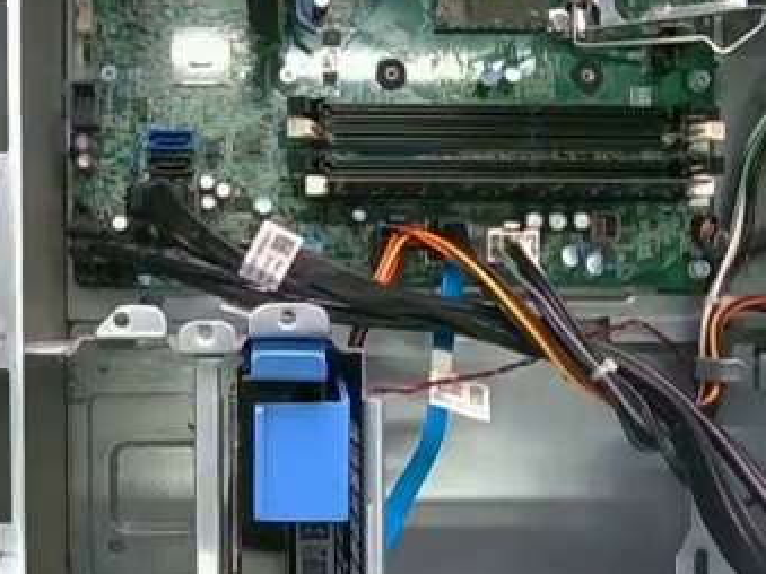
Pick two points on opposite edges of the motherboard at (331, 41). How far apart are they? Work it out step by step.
Real span ~ 23.0 cm
Opposite edges: (73, 41), (701, 41)
Span in pixels = 701 - 73 = 628 px
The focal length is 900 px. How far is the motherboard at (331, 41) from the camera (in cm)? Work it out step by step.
Depth = focal length * real span / span in pixels = 900 * 23.0 / 628 = 33.0 cm
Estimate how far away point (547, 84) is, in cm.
33.9
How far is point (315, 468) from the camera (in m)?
0.197
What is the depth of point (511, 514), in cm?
35.6
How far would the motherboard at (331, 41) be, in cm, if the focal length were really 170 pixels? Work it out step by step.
Depth = focal length * real span / span in pixels = 170 * 23.0 / 628 = 6.2 cm
